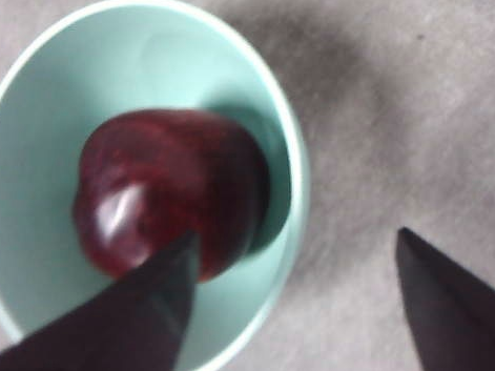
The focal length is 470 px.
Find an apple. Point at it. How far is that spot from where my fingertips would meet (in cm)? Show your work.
Where the fingertips would meet: at (299, 244), depth ~ 12.3 cm
Apple: at (164, 173), depth ~ 14.2 cm
Forward = object depth - fingertip depth = 14.2 - 12.3 = 1.9 cm
Right of the fingertips ~ -4.0 cm
Down from the fingertips ~ -1.7 cm
Distance = sqrt(forward**2 + right**2 + down**2) = sqrt(1.9**2 + (-4.0)**2 + (-1.7)**2) = 4.7 cm
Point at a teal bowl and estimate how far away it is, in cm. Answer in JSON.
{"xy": [124, 54], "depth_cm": 16.6}
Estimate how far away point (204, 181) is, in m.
0.15
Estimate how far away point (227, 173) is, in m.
0.15
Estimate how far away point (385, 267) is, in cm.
17.3
